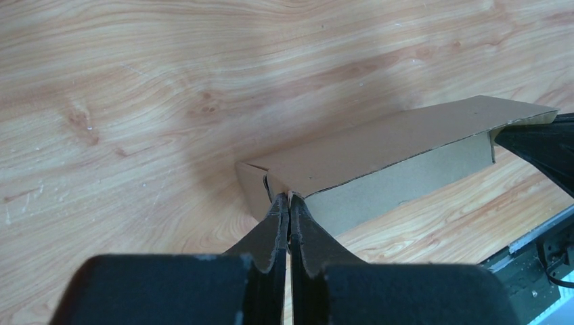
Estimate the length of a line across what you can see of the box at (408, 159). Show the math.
True size: about 22.3 cm
Edge pixels: (251, 210), (556, 113)
Size in pixels = sqrt((556 - 251)^2 + (210 - 113)^2) = 320 px
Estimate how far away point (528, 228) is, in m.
0.383
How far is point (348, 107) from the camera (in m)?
0.279
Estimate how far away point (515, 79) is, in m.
0.354
